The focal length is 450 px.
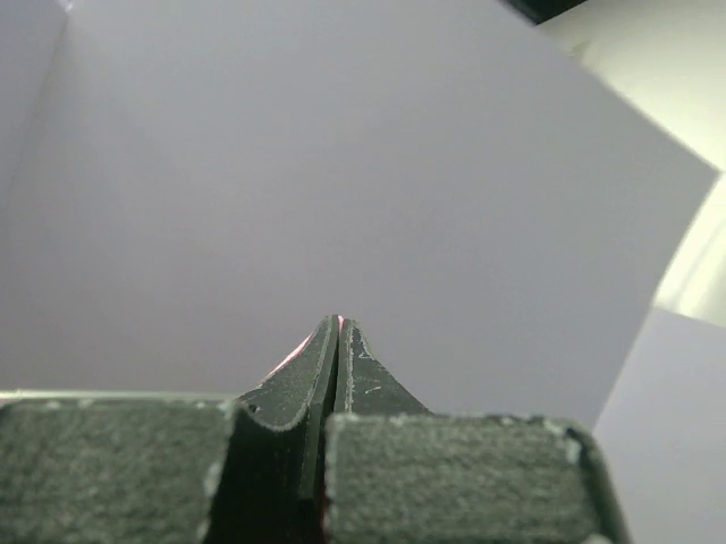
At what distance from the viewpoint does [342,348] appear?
115mm

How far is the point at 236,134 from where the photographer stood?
2.245ft

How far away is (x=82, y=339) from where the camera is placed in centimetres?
67.9

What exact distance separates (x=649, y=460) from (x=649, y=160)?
0.617 metres

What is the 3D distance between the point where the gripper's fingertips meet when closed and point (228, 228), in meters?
0.603

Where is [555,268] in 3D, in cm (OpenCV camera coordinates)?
(39.5, -1.4, 90.1)

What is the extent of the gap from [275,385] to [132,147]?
2.231 feet

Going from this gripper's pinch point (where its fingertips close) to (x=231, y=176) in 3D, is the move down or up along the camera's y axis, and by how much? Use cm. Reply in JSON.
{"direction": "up", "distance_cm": 17.2}

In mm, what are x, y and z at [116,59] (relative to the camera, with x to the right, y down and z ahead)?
(-348, -306, 623)

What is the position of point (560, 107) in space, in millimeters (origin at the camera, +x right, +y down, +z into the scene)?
(376, -317, 830)

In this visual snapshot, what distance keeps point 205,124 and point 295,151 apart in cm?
14.0

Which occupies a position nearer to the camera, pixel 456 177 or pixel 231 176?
pixel 231 176

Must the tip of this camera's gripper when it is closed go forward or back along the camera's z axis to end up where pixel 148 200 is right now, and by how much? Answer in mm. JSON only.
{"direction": "forward", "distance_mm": 519}

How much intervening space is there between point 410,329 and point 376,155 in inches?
12.69

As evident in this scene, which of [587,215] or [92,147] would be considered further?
[587,215]

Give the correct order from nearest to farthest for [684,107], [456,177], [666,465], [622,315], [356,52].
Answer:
[356,52] < [456,177] < [666,465] < [622,315] < [684,107]

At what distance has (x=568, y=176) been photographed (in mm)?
866

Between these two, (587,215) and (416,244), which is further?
(587,215)

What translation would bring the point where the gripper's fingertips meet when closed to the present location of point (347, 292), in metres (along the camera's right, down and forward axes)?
(-0.018, 0.014, 0.637)

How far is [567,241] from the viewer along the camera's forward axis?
0.897 m

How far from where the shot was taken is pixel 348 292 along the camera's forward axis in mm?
787

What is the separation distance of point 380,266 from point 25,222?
54.5 centimetres

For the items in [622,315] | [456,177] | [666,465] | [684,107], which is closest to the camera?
[456,177]

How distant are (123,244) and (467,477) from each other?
74.2 cm

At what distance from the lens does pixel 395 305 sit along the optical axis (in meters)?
0.817

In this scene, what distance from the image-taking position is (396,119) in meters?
0.748

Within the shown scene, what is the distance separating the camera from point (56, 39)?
0.596 meters
